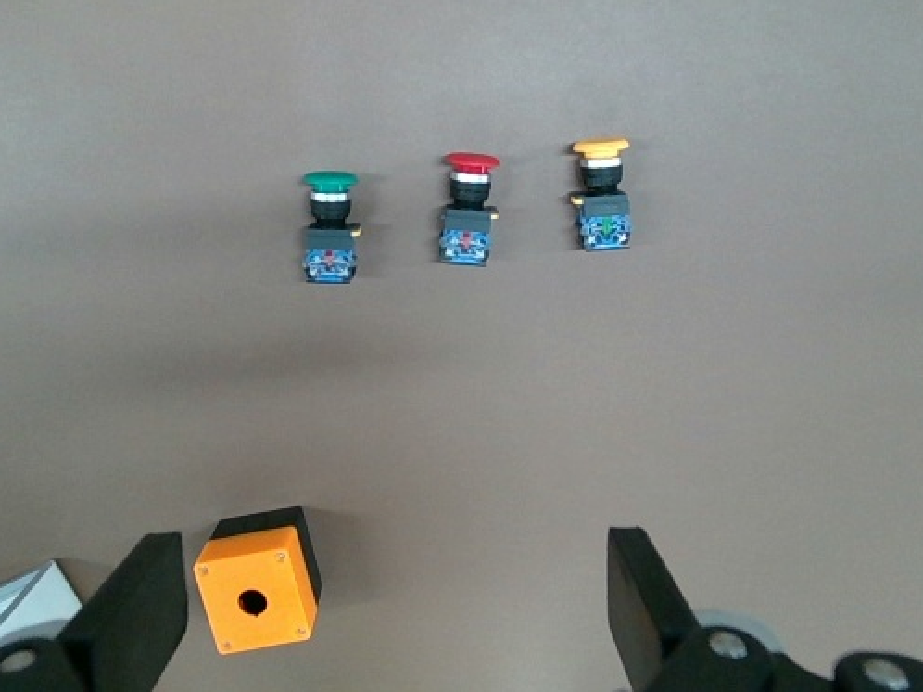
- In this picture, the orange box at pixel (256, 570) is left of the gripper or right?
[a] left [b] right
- a
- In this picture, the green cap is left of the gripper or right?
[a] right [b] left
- b
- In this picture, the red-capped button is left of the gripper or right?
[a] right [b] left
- a
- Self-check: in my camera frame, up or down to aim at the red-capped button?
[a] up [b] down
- a
